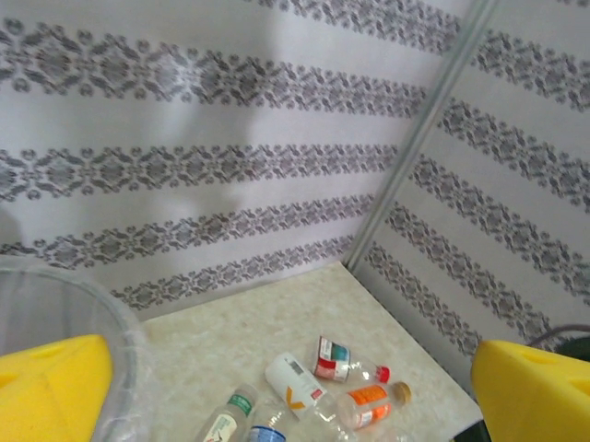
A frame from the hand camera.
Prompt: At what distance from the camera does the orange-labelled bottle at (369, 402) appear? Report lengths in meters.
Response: The depth is 0.633 metres.

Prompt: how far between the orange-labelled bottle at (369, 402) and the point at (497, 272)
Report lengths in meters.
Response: My estimate is 0.379 metres.

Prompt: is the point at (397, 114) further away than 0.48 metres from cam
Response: yes

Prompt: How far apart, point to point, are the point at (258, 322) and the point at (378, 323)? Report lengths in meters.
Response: Somewhere around 0.304 metres.

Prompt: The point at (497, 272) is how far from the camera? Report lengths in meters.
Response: Approximately 0.746 metres.

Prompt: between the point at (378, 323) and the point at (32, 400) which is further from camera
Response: The point at (378, 323), by depth.

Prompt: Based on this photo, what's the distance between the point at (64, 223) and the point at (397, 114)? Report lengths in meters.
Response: Roughly 0.642 metres.

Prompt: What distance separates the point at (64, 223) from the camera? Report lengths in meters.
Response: About 0.489 metres.

